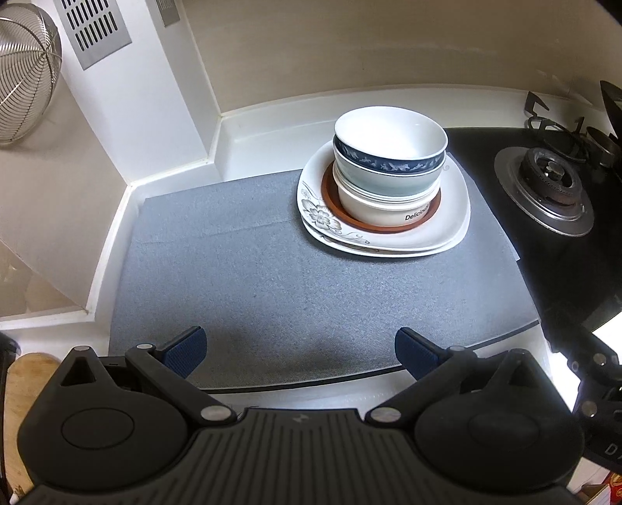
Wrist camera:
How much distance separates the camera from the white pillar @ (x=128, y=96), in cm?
About 26.9cm
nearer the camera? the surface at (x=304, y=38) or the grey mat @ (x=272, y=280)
The grey mat @ (x=272, y=280)
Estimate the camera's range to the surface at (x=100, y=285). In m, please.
About 0.286m
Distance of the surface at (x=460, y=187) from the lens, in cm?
About 30.9cm
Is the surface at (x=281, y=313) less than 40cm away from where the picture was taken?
Yes
